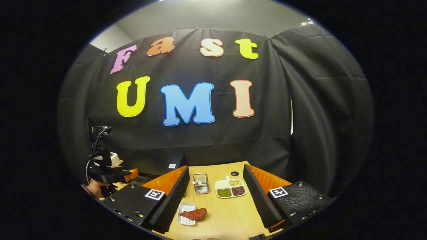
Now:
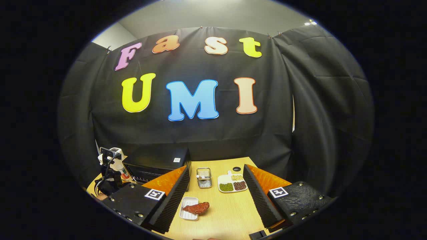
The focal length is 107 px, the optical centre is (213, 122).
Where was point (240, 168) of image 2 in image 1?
[238, 173]
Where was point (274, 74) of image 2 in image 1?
[271, 75]
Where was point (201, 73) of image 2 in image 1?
[197, 76]
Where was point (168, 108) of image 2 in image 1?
[163, 112]
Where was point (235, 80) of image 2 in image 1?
[231, 83]
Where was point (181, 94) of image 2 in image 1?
[176, 98]
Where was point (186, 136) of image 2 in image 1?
[182, 141]
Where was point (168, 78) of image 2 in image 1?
[163, 81]
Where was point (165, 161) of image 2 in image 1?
[161, 167]
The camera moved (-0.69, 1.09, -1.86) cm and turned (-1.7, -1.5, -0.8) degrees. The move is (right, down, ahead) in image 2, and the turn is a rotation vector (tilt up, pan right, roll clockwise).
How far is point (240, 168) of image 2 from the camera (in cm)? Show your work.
Same point in image 1: (238, 173)
Lens distortion: too large to triangulate
Estimated depth ≈ 61.4 cm
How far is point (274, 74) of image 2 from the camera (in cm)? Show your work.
Same point in image 1: (271, 75)
Lens distortion: too large to triangulate
Estimated depth ≈ 66.3 cm
